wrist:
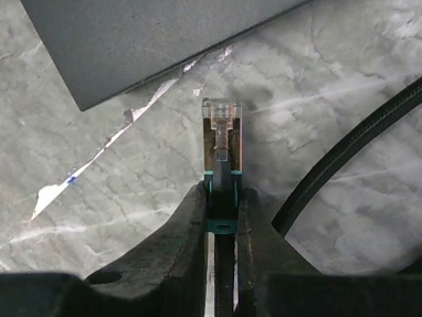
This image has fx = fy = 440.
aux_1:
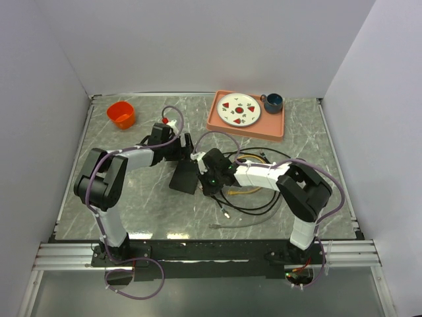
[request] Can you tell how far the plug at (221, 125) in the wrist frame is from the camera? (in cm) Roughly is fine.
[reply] 13 cm
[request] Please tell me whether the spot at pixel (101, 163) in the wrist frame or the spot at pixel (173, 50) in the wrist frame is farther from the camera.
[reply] The spot at pixel (101, 163) in the wrist frame
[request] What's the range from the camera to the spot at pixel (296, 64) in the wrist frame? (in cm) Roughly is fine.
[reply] 13 cm
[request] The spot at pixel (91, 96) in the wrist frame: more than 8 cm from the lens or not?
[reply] Yep
